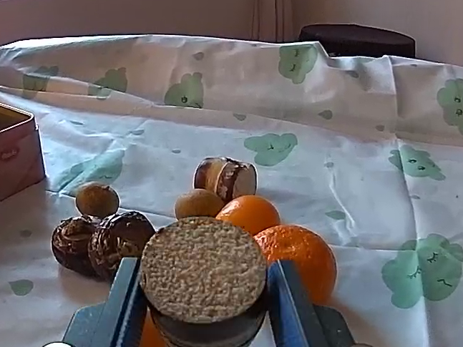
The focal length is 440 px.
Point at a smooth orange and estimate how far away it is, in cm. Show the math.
Pixel: (288, 240)
Edge pixels: (269, 227), (334, 285)
Size in the image = sqrt((334 - 269)^2 + (285 - 227)^2) = 87 px
True size: about 4.0 cm
Depth = focal length * true size / size in the image = 440 * 4.0 / 87 = 20.2 cm
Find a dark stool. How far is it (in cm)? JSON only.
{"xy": [335, 37], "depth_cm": 194.4}
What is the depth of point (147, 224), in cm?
21.7
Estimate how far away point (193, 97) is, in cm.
46.0
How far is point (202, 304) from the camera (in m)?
0.10
